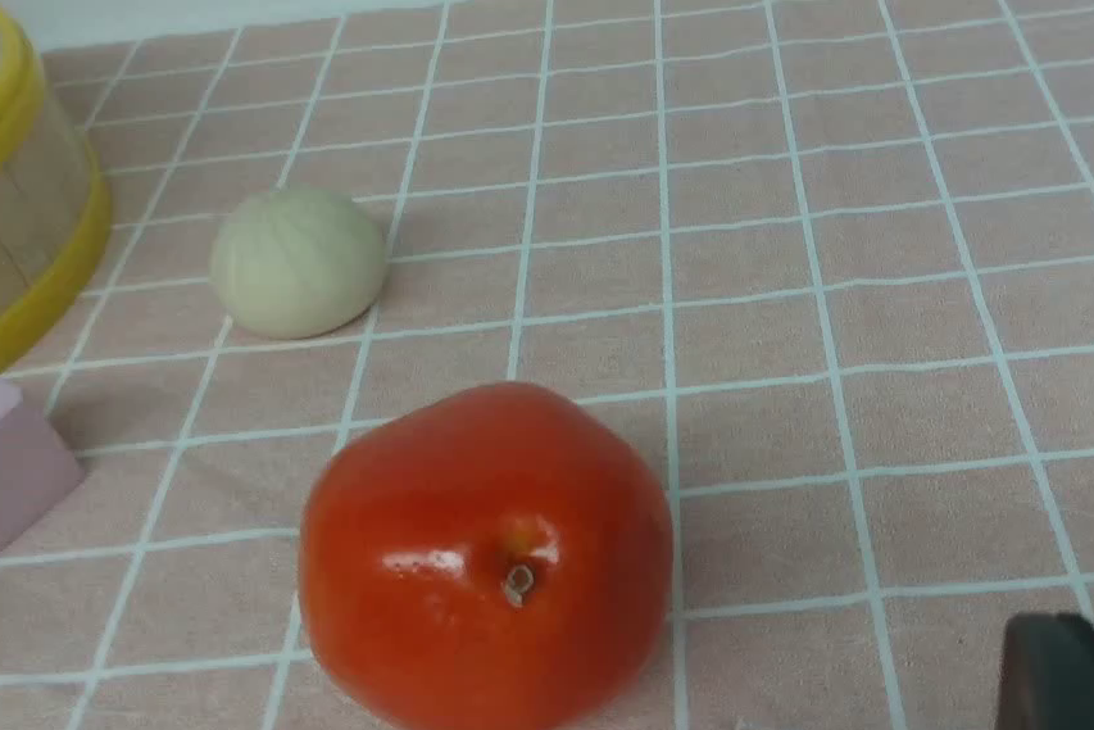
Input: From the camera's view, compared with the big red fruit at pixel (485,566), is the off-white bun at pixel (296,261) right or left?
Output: Left
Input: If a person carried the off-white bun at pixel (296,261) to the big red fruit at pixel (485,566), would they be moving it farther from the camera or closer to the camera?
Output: Closer
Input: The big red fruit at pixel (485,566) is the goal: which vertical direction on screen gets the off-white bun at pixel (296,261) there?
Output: Down
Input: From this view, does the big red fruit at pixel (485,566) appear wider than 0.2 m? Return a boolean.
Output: False
